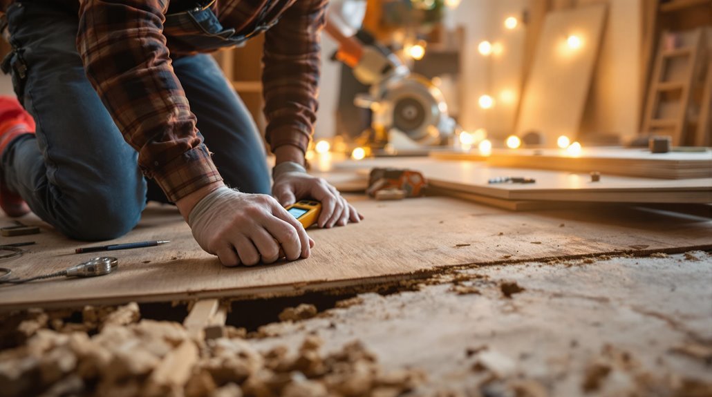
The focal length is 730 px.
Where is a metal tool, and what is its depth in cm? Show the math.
Location: (511, 180)
Endpoints: (487, 181), (536, 180)
Size in pixels = √((536 − 487)² + (181 − 180)²) = 49 px
Real size ≈ 11.7 cm
Depth = focal length × real size / size in pixels = 730 × 11.7 / 49 = 174.3 cm
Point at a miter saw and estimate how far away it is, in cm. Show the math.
Location: (395, 95)
Endpoints: (330, 20), (435, 145)
Size in pixels = √((435 − 330)² + (145 − 20)²) = 163 px
Real size ≈ 72.8 cm
Depth = focal length × real size / size in pixels = 730 × 72.8 / 163 = 326.0 cm
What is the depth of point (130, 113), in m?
1.142
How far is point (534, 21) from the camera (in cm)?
397.7
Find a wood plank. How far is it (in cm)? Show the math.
Location: (561, 74)
Endpoints: (545, 143), (584, 7)
Size in pixels = √((584 − 545)² + (143 − 7)²) = 141 px
Real size ≈ 70.9 cm
Depth = focal length × real size / size in pixels = 730 × 70.9 / 141 = 367.1 cm
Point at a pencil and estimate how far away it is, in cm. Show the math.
Location: (119, 246)
Endpoints: (74, 251), (169, 241)
Size in pixels = √((169 − 74)² + (251 − 241)²) = 96 px
Real size ≈ 17.3 cm
Depth = focal length × real size / size in pixels = 730 × 17.3 / 96 = 131.6 cm
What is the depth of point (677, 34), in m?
3.075
